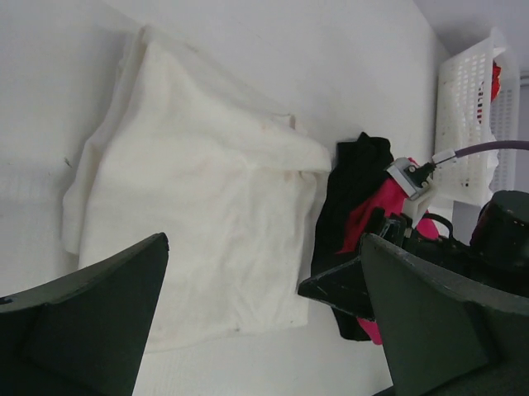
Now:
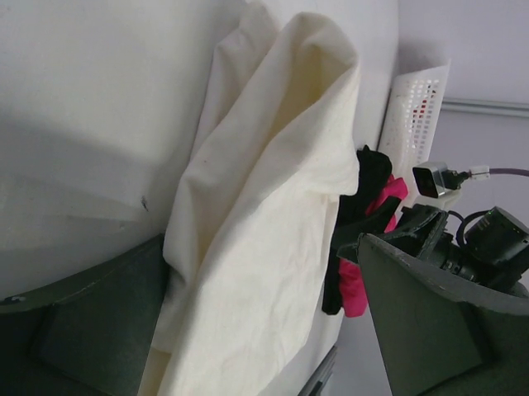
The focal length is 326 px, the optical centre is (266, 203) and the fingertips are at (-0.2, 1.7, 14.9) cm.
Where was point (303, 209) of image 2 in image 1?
[254, 182]
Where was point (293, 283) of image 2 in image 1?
[249, 244]
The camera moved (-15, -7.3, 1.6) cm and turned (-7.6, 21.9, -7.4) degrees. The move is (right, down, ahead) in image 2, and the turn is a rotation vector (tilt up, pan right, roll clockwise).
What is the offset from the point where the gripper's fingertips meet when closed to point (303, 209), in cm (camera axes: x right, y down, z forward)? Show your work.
Match in image 1: (254, 182)
Lens distortion: small
Corrected for the turn = (254, 182) rotated by (7.6, -21.9, 7.4) degrees = (126, 123)
Parallax in x = 126 − 303 = -177 px
Pixels from centre = 126 − 266 = -140 px
Depth = (focal length × move right − pixels from centre × move ahead) ÷ parallax = (326 × (-15) − (-140) × 1.6) ÷ (-177) = (-4890 − (-224)) ÷ (-177) = -4666 ÷ (-177) = 26.4 cm
Right of the camera = (x − centre x) × depth ÷ focal length = (303 − 266) × 26.4 ÷ 326 = 3.0 cm
Down from the camera = (y − centre y) × depth ÷ focal length = (209 − 203) × 26.4 ÷ 326 = 0.5 cm
From the fingertips = (right, down, depth) − fingertips = (3.0, 0.5, 26.4) − (-0.2, 1.7, 14.9) = (3.2, -1.2, 11.5) cm
Would closing now pinch that exact spot? no
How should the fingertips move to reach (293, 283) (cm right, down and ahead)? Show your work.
Match in image 1: (249, 244)
Lens distortion: small
Corrected for the turn = (249, 244) rotated by (7.6, -21.9, 7.4) degrees = (113, 191)
Parallax in x = 113 − 293 = -180 px
Pixels from centre = 113 − 266 = -153 px
Depth = (focal length × move right − pixels from centre × move ahead) ÷ parallax = (326 × (-15) − (-153) × 1.6) ÷ (-180) = (-4890 − (-244.8)) ÷ (-180) = -4645.2 ÷ (-180) = 25.8 cm
Right of the camera = (x − centre x) × depth ÷ focal length = (293 − 266) × 25.8 ÷ 326 = 2.1 cm
Down from the camera = (y − centre y) × depth ÷ focal length = (283 − 203) × 25.8 ÷ 326 = 6.3 cm
From the fingertips = (right, down, depth) − fingertips = (2.1, 6.3, 25.8) − (-0.2, 1.7, 14.9) = (2.3, 4.6, 10.9) cm
Would closing now pinch that exact spot? no
